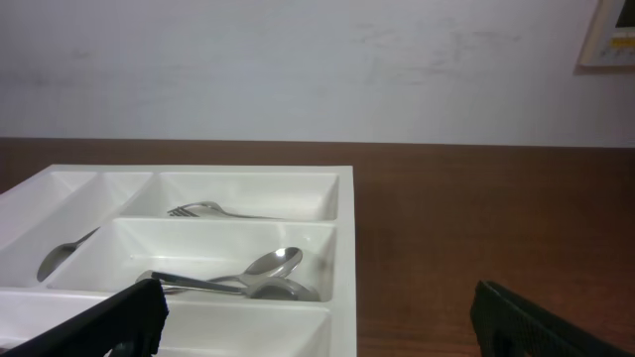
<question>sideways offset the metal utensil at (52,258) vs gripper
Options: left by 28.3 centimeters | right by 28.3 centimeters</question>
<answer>left by 28.3 centimeters</answer>
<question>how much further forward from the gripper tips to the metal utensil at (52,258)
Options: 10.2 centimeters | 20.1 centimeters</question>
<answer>20.1 centimeters</answer>
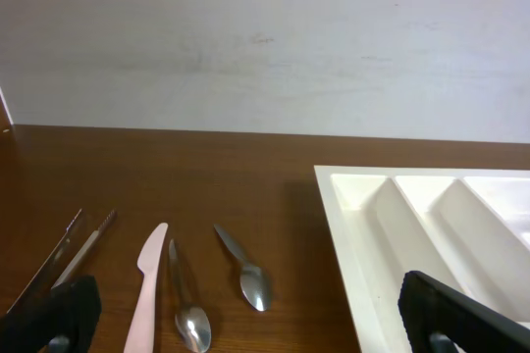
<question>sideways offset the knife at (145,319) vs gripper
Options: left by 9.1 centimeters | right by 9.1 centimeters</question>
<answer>left by 9.1 centimeters</answer>
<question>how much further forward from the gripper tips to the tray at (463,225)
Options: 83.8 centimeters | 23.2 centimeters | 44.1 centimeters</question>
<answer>23.2 centimeters</answer>
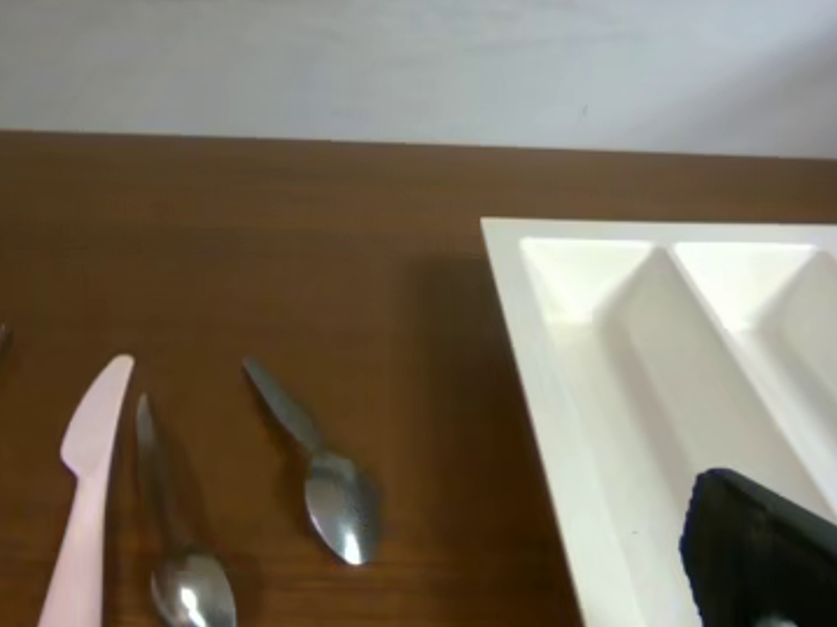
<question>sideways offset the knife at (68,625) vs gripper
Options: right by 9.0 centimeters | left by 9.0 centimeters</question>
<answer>left by 9.0 centimeters</answer>
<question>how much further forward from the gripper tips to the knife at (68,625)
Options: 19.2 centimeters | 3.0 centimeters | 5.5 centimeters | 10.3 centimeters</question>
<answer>10.3 centimeters</answer>
